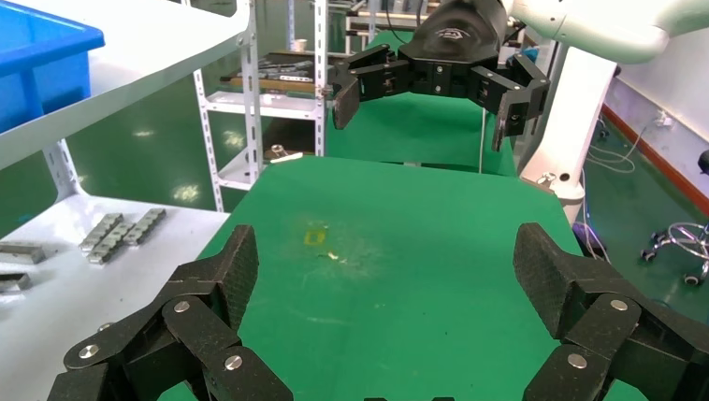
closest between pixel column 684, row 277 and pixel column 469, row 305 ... Pixel column 469, row 305.
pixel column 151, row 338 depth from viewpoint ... 0.101m.
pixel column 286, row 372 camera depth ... 0.464m.
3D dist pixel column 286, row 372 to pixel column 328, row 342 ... 0.064m.
